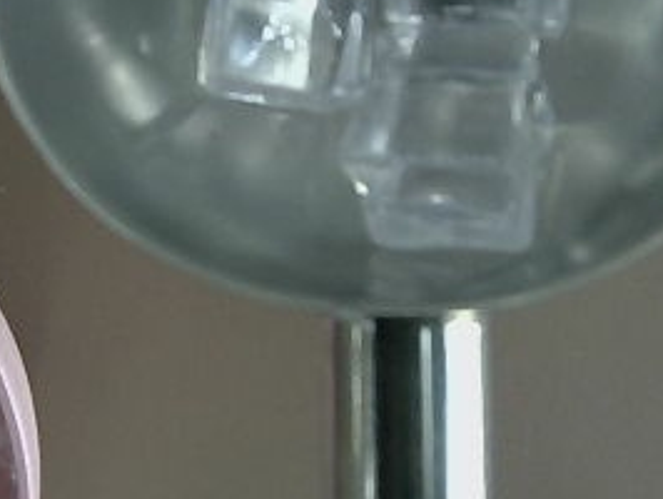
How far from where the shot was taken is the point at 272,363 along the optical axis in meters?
0.38

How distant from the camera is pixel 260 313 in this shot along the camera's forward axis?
37.7cm

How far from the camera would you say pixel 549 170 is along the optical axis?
0.15 metres

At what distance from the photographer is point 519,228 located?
141 mm

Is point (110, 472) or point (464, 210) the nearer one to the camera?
point (464, 210)

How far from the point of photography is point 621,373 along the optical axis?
382 millimetres

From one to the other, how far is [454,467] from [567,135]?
55 mm

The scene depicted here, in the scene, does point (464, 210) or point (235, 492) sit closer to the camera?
point (464, 210)

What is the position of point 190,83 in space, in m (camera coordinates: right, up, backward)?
(-0.018, 0.021, -0.144)

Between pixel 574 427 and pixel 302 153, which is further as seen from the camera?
pixel 574 427

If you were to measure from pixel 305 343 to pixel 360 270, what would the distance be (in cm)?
25.5

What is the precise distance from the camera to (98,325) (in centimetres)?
37.9

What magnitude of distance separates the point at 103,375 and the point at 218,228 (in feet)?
0.84

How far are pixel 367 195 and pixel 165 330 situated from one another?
0.25m

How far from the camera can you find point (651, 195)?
16.3cm

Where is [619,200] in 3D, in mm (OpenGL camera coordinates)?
(39, 7, -158)

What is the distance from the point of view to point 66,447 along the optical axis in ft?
1.27

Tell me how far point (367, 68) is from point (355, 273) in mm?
31

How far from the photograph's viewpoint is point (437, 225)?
137 mm

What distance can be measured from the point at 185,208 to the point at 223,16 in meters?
0.03

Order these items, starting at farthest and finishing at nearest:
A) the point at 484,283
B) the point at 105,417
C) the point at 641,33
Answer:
the point at 105,417, the point at 641,33, the point at 484,283

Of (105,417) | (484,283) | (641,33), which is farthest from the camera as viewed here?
(105,417)

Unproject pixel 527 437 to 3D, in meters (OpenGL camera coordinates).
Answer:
(0.063, -0.060, -0.386)
